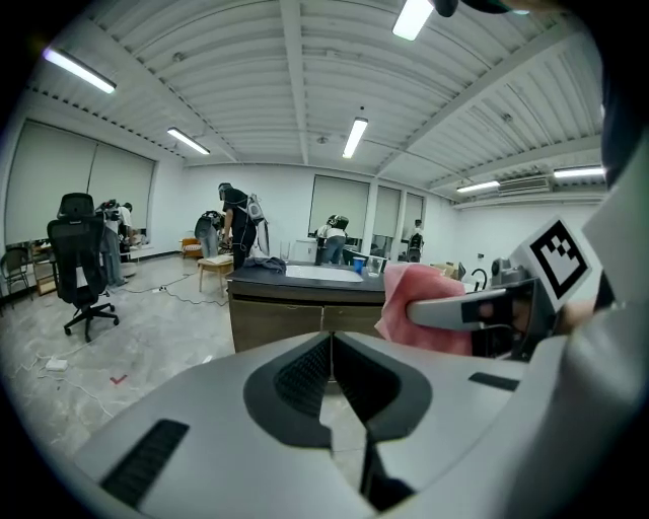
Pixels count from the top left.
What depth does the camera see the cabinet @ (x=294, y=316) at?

The depth is 60.1 centimeters.

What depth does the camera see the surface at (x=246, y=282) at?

The depth is 54.8 centimeters.

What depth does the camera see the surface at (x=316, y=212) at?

The depth is 408.8 centimeters.

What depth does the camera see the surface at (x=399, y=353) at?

The depth is 6.5 centimeters.

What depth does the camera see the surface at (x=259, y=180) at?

The depth is 363.0 centimeters.

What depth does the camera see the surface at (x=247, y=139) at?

The depth is 263.7 centimeters.

